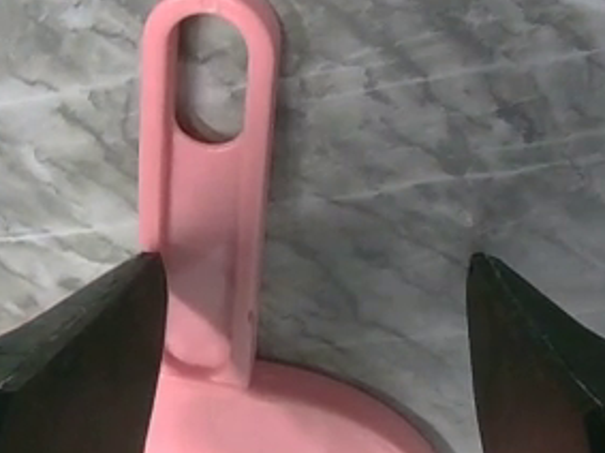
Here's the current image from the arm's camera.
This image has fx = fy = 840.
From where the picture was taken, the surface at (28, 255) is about 6.6 inches away.
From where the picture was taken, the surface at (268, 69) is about 5.2 inches away.
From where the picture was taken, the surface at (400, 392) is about 6.8 inches away.
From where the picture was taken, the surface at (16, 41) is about 5.5 inches away.
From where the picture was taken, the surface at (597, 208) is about 5.5 inches away.
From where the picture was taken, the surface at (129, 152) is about 5.9 inches away.
